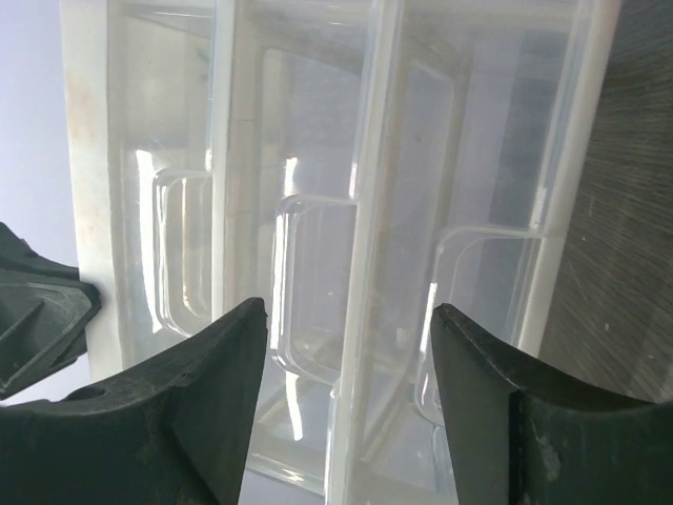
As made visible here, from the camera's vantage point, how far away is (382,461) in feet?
0.771

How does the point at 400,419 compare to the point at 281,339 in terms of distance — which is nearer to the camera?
the point at 281,339

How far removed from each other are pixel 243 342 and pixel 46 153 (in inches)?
24.50

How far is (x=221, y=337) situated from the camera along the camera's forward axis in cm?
10.9

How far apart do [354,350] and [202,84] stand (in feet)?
0.487

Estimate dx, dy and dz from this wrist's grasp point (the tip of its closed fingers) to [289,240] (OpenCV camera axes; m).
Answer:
(-0.023, -0.025, 0.042)

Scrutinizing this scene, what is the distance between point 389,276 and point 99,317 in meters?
0.158

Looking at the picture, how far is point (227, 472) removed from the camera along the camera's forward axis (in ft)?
0.348

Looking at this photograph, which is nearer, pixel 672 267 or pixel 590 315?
pixel 672 267

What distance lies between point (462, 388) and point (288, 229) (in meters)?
0.107

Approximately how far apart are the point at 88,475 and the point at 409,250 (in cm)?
15.9

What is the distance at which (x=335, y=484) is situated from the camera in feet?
0.709

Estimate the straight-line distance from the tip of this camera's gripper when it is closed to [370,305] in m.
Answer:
0.040

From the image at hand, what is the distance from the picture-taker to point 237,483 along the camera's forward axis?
4.53 inches

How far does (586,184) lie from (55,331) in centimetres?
29.9

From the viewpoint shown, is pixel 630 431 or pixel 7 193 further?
pixel 7 193

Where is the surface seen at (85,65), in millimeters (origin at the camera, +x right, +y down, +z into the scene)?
(-113, -84, 210)

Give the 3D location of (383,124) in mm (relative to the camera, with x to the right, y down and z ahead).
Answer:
(17, -47, 166)

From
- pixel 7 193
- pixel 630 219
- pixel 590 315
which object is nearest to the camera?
pixel 630 219

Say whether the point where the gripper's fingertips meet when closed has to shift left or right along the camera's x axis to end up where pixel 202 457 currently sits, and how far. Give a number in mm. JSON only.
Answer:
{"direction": "left", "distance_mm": 30}

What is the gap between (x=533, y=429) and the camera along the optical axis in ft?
0.211

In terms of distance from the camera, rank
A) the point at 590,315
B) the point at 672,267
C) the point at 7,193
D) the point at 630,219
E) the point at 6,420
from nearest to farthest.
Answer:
the point at 6,420 → the point at 672,267 → the point at 630,219 → the point at 590,315 → the point at 7,193

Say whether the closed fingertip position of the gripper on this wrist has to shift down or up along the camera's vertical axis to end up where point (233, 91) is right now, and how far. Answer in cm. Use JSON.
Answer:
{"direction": "up", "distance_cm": 8.5}

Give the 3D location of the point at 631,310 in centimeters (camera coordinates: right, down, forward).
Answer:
(12.3, 2.4, 18.3)

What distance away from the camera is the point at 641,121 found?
193 millimetres

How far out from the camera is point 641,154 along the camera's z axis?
0.622 ft

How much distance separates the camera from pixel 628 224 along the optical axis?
0.637 ft
